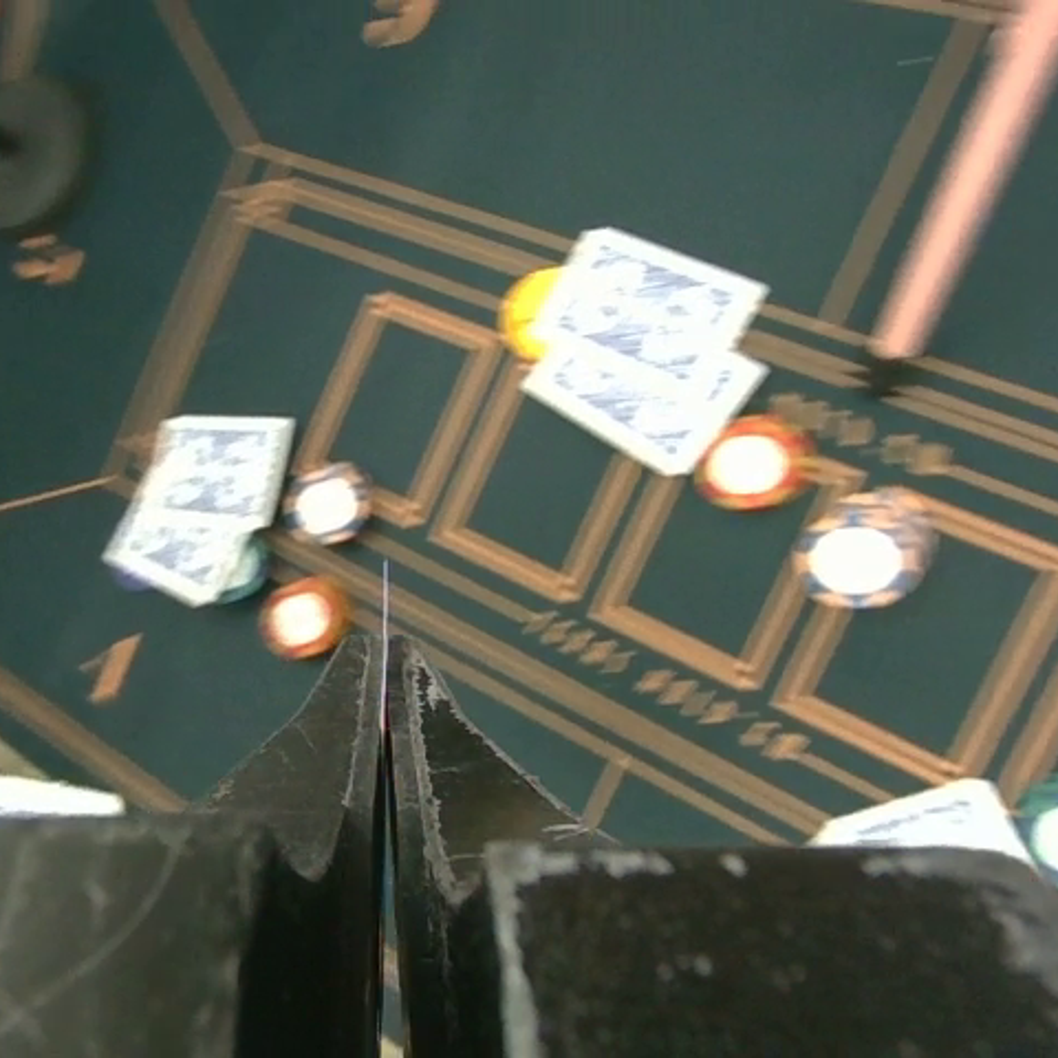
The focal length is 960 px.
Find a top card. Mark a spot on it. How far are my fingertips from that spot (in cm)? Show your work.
Where the fingertips would meet: at (382, 711), depth: about 14.8 cm
Top card: at (646, 303), depth: about 46.1 cm
Ahead = object depth - fingertip depth = 46.1 - 14.8 = 31.3 cm
Right of the fingertips: about 12.4 cm
Down from the fingertips: about -14.1 cm
Total distance = sqrt(ahead^2 + right^2 + down^2) = sqrt(31.3^2 + 12.4^2 + (-14.1)^2) = 36.5 cm
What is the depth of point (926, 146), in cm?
42.1
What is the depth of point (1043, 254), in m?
0.399
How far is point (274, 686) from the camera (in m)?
0.532
